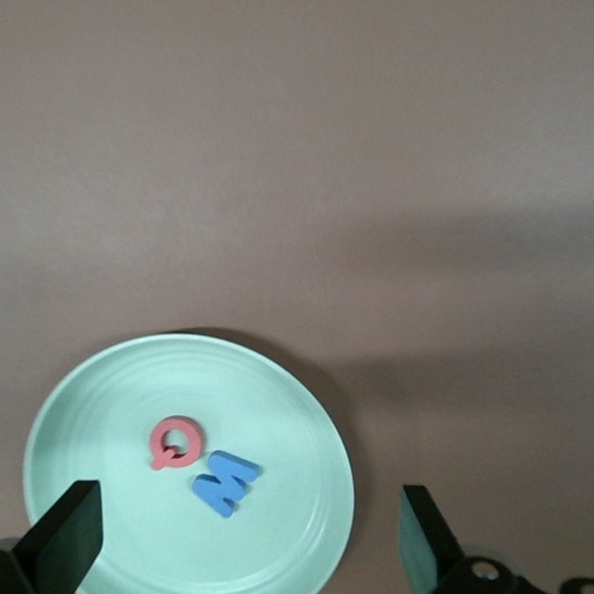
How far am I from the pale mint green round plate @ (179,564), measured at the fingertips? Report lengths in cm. 20.3 cm
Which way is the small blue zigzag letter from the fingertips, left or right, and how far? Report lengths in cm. 2.8 cm left
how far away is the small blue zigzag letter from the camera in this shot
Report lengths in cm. 31.6 cm
